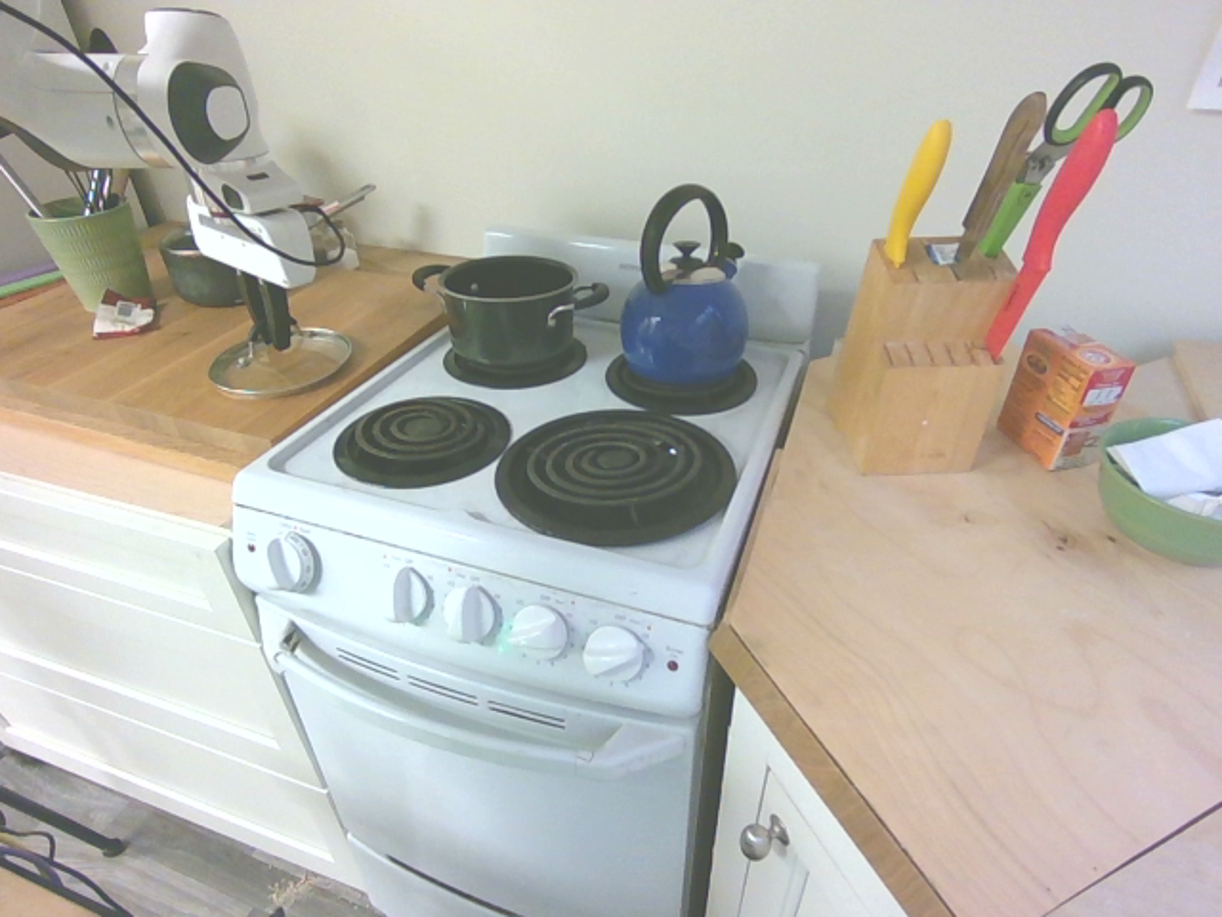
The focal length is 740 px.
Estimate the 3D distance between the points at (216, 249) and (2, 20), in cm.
41.6
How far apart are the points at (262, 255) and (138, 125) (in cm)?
16.8
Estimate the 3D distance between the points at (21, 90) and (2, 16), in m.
0.199
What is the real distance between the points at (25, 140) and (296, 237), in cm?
22.8
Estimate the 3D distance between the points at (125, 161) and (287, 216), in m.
0.143
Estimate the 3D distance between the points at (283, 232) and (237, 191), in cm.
5.4
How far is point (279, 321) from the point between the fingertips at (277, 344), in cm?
4.6
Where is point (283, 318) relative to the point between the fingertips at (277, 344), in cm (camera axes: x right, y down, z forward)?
2.2, -2.6, -3.5
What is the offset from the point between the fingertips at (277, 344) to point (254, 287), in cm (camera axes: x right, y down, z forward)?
-1.3, -6.2, -3.2
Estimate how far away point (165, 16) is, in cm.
68.3
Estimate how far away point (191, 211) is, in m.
0.856
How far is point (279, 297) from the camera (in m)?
0.852
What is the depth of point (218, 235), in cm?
84.0
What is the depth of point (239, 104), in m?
0.705
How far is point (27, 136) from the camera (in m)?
0.647
